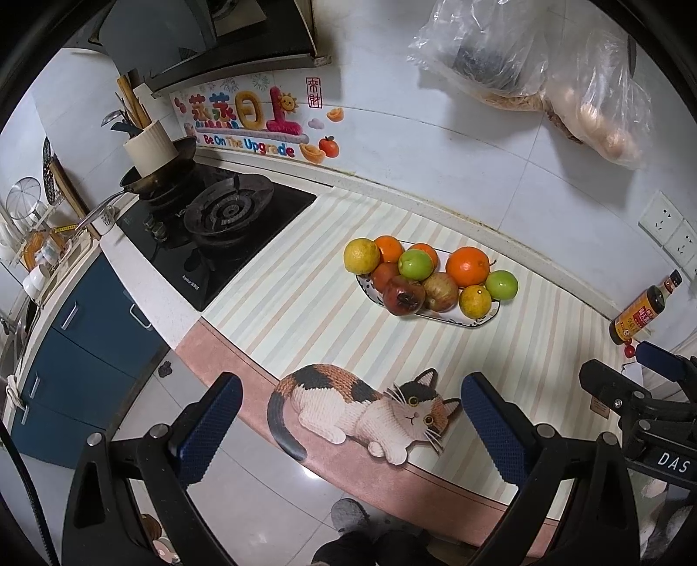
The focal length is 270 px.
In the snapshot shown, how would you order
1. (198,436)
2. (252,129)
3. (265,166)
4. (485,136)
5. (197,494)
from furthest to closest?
(197,494) > (265,166) > (252,129) > (485,136) > (198,436)

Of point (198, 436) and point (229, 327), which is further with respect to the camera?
point (229, 327)

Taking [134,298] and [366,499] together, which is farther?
[134,298]

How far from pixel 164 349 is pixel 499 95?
66.37 inches

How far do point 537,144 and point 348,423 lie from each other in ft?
1.842

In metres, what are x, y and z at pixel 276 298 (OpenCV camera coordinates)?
(-0.140, 0.004, 0.497)

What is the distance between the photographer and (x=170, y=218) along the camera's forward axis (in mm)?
655

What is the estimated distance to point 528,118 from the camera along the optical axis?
0.297 metres

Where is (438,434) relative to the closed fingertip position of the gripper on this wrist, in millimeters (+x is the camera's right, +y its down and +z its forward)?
(134, 177, 224)

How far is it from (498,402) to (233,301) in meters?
0.504

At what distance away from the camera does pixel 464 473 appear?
0.315 meters

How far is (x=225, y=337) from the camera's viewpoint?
454 millimetres

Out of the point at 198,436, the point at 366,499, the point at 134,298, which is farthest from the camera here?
the point at 134,298

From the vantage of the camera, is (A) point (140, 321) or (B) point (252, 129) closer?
(A) point (140, 321)

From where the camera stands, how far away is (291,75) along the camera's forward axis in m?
0.458

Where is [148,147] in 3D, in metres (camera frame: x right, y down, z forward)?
(-0.635, -0.465, 0.562)

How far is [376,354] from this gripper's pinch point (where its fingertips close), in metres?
0.310

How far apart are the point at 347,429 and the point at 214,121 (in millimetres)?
998

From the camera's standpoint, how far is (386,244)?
1.571 ft

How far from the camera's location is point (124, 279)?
54.7cm

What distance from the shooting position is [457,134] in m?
0.405

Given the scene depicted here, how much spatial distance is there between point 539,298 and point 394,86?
1.723ft

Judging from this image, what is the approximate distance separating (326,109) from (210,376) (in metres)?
0.610

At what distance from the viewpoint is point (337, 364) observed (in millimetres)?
425

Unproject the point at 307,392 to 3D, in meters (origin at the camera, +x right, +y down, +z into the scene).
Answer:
(-0.067, 0.153, 0.400)

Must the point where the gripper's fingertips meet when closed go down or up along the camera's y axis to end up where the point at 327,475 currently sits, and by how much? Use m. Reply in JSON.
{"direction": "down", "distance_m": 0.229}

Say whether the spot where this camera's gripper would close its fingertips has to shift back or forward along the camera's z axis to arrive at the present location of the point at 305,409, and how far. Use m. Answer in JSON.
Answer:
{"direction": "forward", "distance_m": 0.254}
